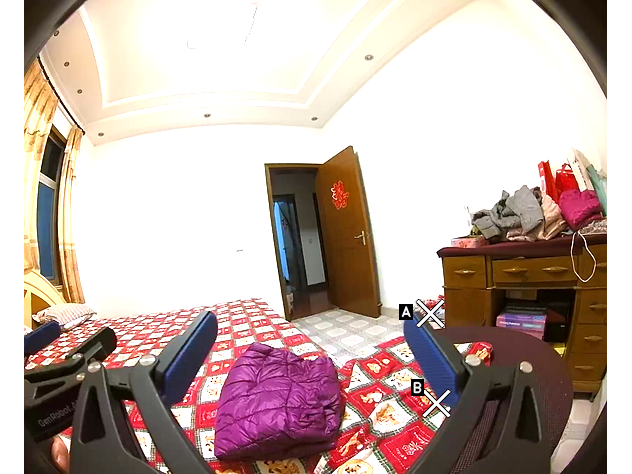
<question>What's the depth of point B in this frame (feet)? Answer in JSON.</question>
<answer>{"value_ft": 0.9}</answer>
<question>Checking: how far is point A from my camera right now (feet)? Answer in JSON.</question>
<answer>{"value_ft": 5.0}</answer>
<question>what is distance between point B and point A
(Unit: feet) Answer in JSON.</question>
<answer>{"value_ft": 4.7}</answer>
